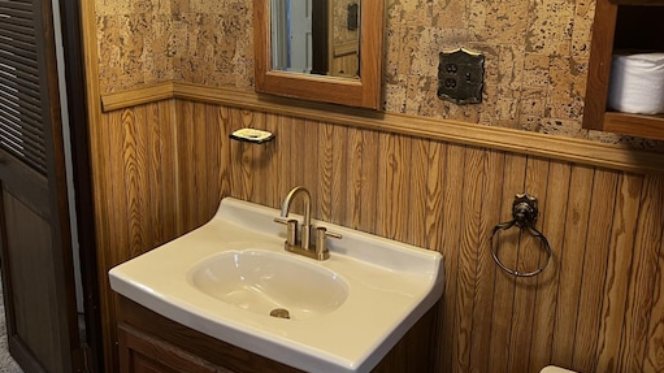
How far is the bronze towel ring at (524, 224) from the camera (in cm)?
155.8
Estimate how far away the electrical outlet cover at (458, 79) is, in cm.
159.4
